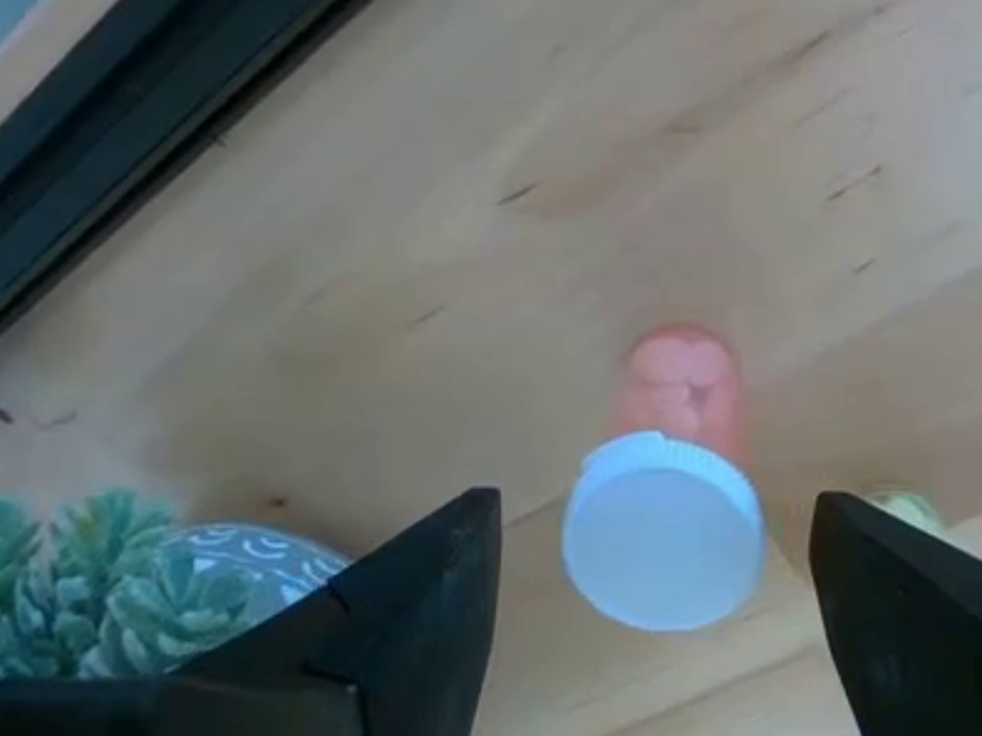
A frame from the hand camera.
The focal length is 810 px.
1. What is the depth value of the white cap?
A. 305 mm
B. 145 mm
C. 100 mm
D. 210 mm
C
